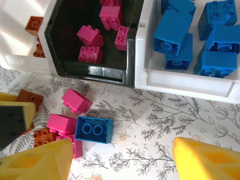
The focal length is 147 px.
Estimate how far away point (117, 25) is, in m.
0.242
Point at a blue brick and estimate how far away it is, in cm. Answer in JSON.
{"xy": [94, 129], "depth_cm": 19.8}
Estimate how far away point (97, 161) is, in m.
0.207
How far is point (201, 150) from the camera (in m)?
0.071
